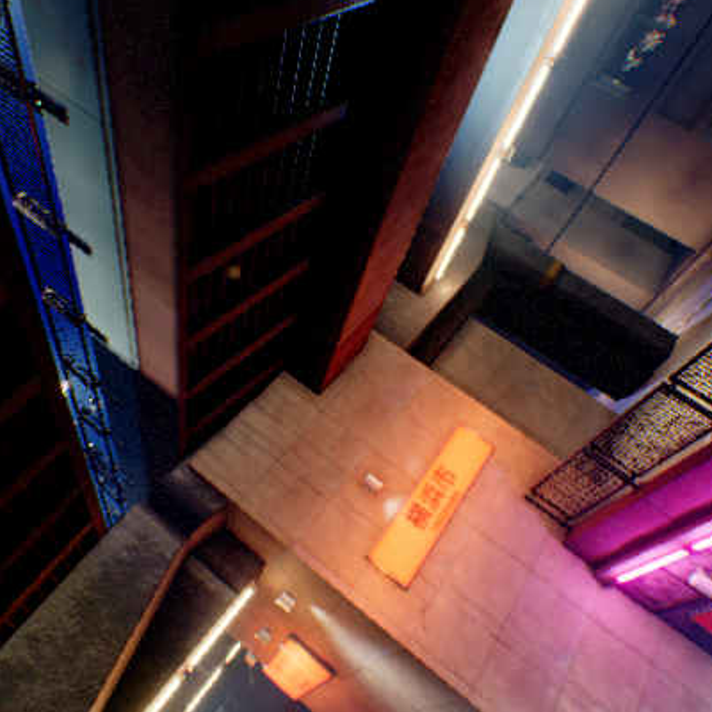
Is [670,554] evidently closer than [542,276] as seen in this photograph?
Yes

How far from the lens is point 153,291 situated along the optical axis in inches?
352

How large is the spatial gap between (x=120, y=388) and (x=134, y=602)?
14.9 ft

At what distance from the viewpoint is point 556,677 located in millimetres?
12131

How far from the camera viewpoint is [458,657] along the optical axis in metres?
11.8

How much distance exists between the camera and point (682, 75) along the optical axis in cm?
2511

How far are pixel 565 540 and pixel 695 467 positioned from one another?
4.23 meters

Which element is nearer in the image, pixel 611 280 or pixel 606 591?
pixel 606 591

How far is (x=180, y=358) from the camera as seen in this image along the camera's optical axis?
392 inches

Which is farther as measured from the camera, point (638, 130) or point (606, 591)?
point (638, 130)

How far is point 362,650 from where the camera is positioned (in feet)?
44.4

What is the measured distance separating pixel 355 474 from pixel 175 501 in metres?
4.21

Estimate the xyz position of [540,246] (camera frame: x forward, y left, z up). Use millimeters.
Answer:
(32740, -10113, 6101)

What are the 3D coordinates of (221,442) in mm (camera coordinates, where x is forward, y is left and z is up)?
(13225, 3219, -2042)

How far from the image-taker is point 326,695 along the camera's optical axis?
1846 cm

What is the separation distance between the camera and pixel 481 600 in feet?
41.5

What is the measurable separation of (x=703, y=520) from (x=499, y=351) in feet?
35.5

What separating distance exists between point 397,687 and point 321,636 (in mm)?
2305

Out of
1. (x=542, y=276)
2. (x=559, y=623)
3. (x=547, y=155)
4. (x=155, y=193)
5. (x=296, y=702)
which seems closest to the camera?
(x=155, y=193)

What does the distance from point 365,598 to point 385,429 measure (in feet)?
13.6

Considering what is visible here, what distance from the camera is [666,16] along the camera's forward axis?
81.5ft

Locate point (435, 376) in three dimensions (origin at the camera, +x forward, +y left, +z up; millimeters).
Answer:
(15970, -2114, -571)

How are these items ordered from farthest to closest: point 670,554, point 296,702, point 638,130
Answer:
point 296,702 → point 638,130 → point 670,554
